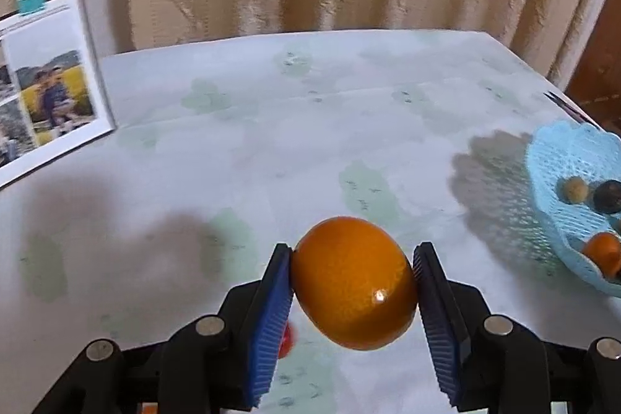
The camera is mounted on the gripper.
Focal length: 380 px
### Check whether the small orange fruit at pixel x=352, y=276 measures more than 2 inches from side to side. True or false?
false

### Find the distance between the light blue lattice basket at pixel x=562, y=151 and the small orange fruit at pixel x=352, y=276. (in inches) Reply in plain English.
Straight line: 13.2 inches.

### Please report the distance between the lens and the small orange fruit at pixel x=352, y=276. (in inches) Reply in plain English.
Somewhere near 4.0 inches.

### What's the z-distance of the light blue lattice basket from the camera in inches? Reply in plain English.
Looks like 14.0 inches.

